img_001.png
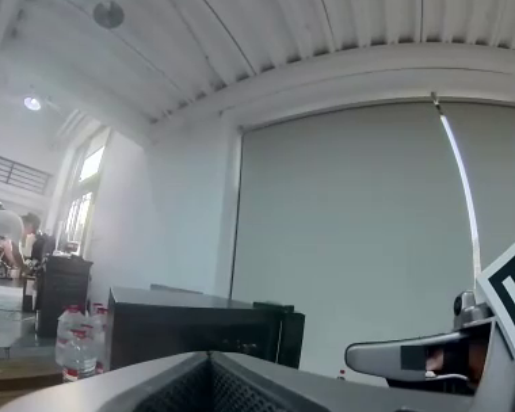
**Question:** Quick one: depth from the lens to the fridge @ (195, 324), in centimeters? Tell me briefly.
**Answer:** Its depth is about 37 centimetres.

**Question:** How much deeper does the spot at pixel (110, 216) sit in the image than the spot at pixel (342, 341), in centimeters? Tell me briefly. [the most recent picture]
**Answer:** Just about 121 centimetres.

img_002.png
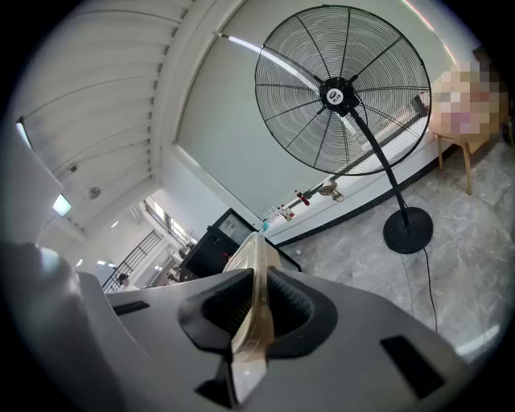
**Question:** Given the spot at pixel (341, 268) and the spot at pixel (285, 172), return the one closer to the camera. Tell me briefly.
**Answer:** The spot at pixel (341, 268) is nearer.

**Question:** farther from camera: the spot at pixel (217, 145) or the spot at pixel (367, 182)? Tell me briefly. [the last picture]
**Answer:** The spot at pixel (217, 145), by depth.

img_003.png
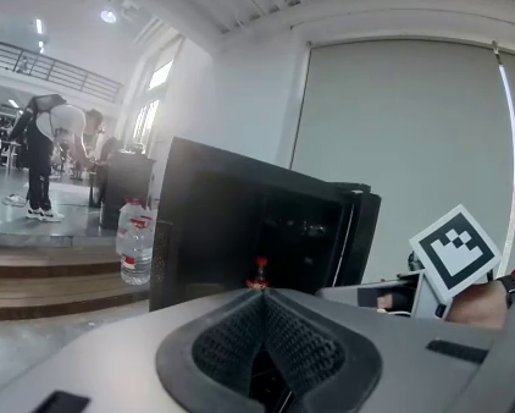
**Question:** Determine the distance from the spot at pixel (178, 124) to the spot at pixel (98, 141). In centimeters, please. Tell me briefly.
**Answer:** Best guess: 458 centimetres.

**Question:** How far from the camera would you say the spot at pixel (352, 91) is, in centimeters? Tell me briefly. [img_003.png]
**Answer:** About 139 centimetres.

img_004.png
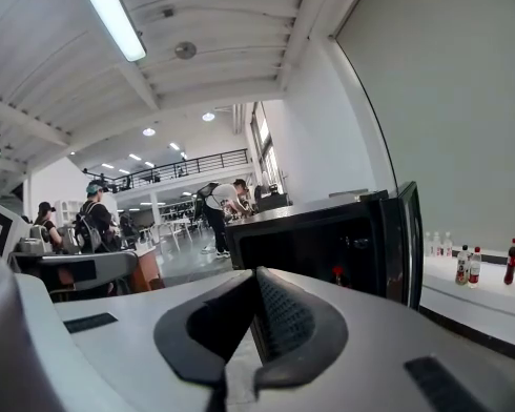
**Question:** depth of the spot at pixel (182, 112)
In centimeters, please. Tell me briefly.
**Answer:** About 217 centimetres from the camera.

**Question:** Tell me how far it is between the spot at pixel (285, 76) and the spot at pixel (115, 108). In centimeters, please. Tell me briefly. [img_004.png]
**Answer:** 289 centimetres

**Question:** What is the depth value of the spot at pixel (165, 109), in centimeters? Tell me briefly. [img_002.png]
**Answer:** About 133 centimetres from the camera.

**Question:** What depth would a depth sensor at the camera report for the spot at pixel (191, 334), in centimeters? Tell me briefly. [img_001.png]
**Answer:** It's roughly 36 centimetres from the lens.

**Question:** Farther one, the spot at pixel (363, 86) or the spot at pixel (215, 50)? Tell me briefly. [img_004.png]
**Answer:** That's the spot at pixel (215, 50).

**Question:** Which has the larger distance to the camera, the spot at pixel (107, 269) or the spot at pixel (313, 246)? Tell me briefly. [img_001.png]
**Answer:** The spot at pixel (107, 269) sits farther back.

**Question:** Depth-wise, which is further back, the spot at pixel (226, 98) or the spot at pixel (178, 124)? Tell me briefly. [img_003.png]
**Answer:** That would be the spot at pixel (178, 124).

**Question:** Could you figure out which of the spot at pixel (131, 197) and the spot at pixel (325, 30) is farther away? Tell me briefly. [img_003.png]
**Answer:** That's the spot at pixel (131, 197).

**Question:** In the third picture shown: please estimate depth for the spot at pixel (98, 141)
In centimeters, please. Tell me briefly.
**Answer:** 467 centimetres or so.

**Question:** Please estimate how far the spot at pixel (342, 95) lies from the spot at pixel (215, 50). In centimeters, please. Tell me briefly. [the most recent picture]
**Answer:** 168 centimetres

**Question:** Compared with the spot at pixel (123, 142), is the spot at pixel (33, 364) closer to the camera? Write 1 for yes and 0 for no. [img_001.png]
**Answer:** 1

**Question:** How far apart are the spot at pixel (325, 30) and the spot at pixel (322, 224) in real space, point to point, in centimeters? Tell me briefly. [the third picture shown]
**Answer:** approx 219 centimetres

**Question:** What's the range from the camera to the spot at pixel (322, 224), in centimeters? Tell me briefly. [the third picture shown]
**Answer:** Looks like 42 centimetres.

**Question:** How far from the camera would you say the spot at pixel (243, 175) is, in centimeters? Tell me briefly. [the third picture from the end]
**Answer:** Maybe 184 centimetres.

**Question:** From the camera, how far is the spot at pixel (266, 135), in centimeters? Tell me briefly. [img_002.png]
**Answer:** I'd say 137 centimetres.

